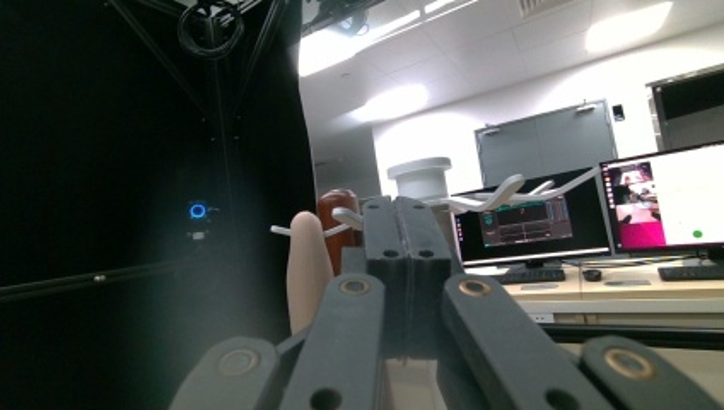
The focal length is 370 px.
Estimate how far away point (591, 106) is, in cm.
361.7
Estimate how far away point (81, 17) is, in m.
1.19
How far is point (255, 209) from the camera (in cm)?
145.8
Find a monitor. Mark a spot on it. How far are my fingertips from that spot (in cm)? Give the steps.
Where the fingertips would meet: pixel (390, 232), depth ~ 11.2 cm
Monitor: pixel (661, 185), depth ~ 129.7 cm
Forward = object depth - fingertip depth = 129.7 - 11.2 = 118.5 cm
Right of the fingertips ~ 105.5 cm
Down from the fingertips ~ -7.7 cm
Total distance = sqrt(forward**2 + right**2 + down**2) = sqrt(118.5**2 + 105.5**2 + (-7.7)**2) = 158.8 cm
